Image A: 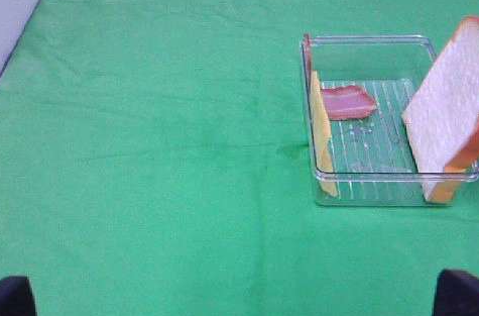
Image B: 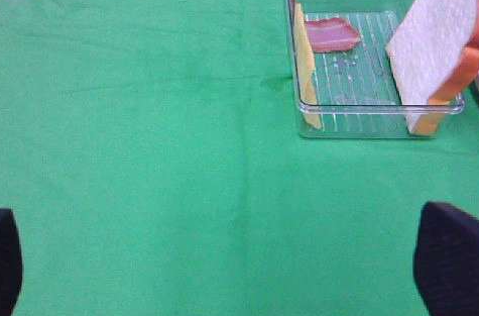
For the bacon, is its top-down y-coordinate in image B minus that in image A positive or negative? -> negative
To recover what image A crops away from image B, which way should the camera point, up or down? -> down
